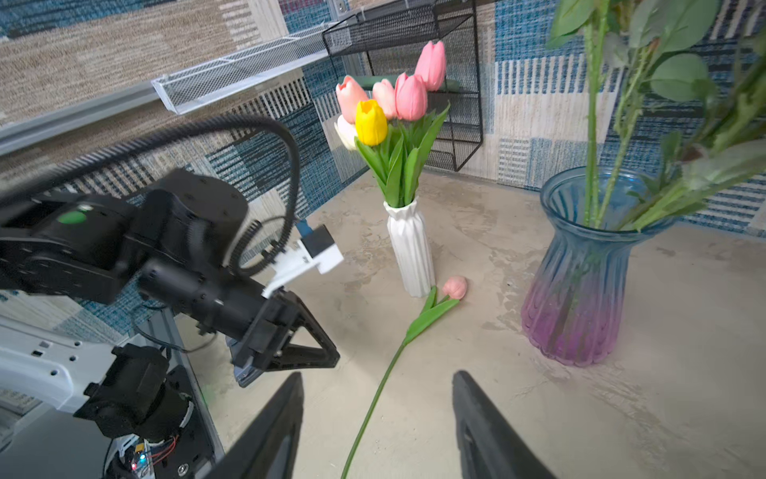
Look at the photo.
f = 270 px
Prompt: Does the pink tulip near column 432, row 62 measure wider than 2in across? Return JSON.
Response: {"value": false}

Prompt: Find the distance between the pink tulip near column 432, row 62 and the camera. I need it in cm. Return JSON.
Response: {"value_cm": 29.6}

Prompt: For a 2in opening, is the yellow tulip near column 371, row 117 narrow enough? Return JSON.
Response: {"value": true}

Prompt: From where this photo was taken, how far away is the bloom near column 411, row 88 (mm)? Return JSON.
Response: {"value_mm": 283}

